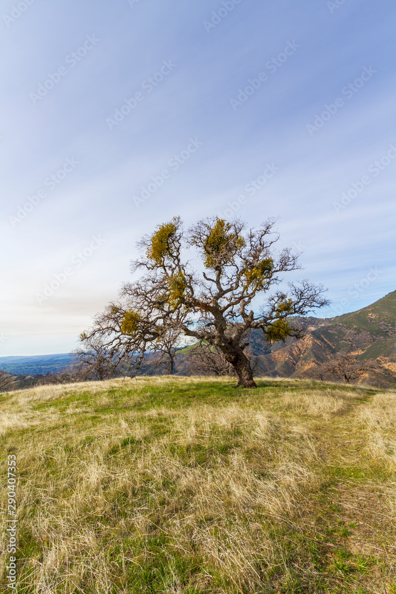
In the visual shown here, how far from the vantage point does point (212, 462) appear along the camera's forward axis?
5062 mm

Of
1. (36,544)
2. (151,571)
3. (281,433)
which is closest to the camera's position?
(151,571)

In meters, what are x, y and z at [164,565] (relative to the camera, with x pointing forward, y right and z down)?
(2.76, -0.41, 3.28)

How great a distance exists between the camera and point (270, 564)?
8.61ft

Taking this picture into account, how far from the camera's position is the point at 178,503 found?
3836 millimetres

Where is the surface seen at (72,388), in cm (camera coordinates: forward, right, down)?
(1560, -857, 632)

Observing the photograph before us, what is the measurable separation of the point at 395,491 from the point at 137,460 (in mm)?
4924

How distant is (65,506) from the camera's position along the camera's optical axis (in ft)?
13.0

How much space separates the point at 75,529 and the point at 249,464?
3263 millimetres

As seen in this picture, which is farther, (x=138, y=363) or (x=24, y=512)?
(x=138, y=363)

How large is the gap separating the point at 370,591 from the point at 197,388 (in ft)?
41.9

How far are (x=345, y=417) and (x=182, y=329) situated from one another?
27.9 ft

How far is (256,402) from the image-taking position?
10591 millimetres

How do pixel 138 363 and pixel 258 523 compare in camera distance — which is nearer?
pixel 258 523

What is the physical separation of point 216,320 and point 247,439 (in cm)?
835

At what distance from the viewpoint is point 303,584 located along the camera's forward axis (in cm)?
244

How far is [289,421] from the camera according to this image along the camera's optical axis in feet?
24.3

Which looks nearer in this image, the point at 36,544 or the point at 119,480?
the point at 36,544

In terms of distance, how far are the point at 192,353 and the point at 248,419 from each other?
10.3 metres

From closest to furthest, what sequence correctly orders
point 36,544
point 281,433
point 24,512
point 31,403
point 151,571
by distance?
1. point 151,571
2. point 36,544
3. point 24,512
4. point 281,433
5. point 31,403

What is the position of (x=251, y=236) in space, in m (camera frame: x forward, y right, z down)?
(14.49, 3.44, -3.84)

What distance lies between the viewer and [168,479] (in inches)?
178

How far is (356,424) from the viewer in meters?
7.09
